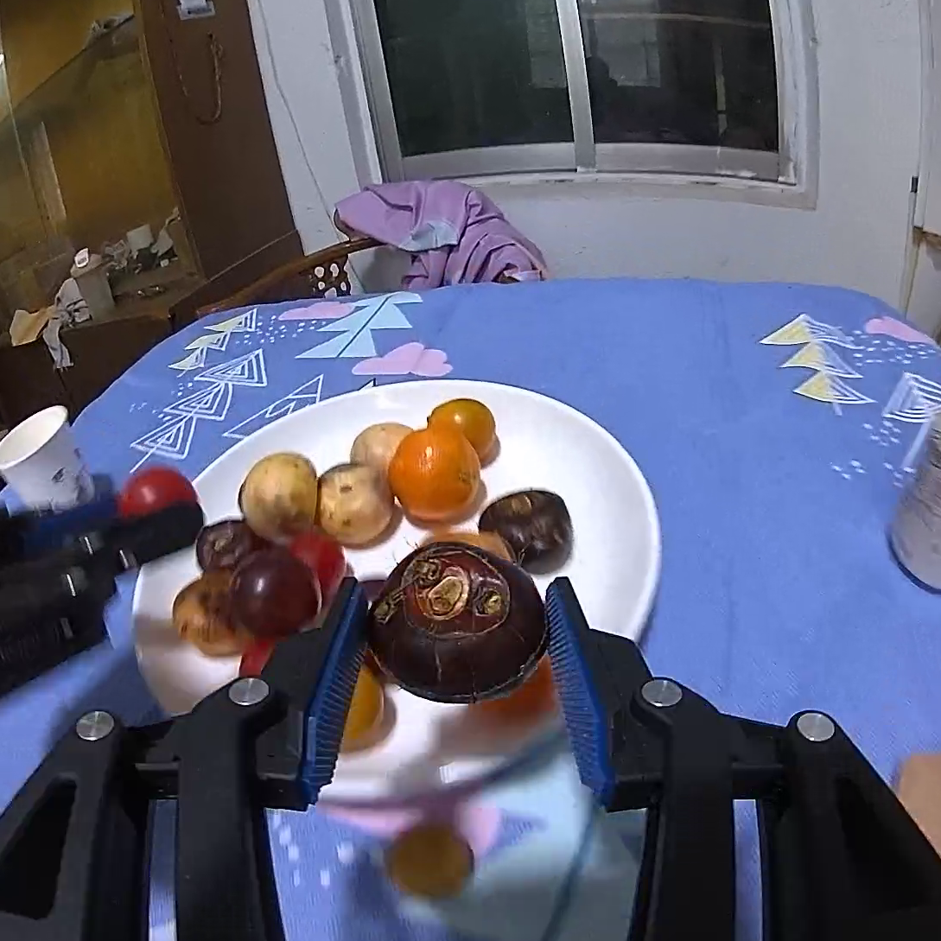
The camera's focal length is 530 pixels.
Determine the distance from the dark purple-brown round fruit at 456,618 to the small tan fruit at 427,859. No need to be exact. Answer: roughly 10 centimeters
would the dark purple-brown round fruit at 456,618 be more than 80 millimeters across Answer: no
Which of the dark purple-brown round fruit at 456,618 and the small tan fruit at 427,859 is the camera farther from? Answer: the small tan fruit
